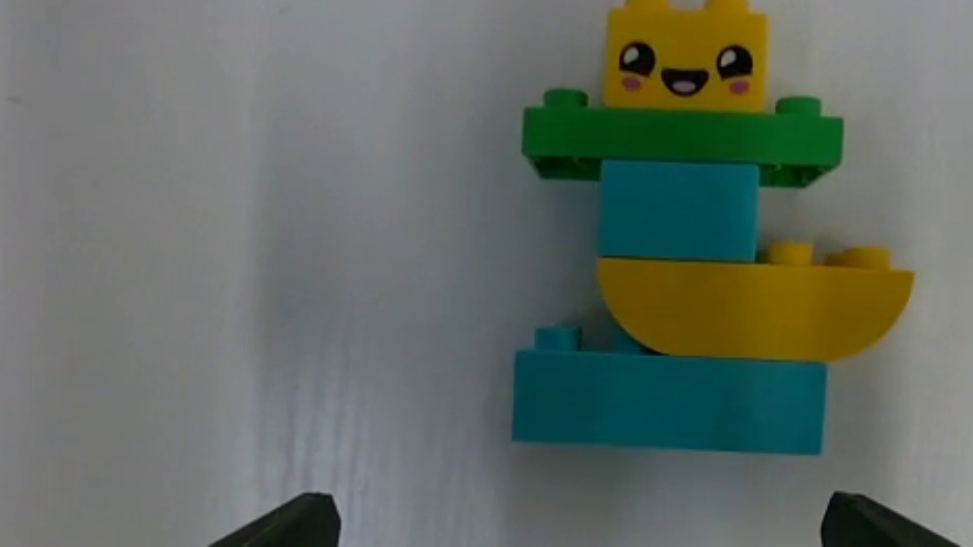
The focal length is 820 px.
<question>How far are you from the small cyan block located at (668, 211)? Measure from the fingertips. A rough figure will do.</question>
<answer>About 6 centimeters.</answer>
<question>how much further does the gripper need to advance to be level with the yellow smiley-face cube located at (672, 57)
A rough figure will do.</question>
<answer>About 7 centimeters.</answer>
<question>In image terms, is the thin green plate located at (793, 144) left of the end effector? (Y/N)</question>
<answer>N.</answer>
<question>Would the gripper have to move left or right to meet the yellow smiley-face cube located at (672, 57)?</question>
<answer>Right.</answer>
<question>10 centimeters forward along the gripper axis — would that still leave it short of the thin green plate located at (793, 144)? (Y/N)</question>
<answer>N.</answer>
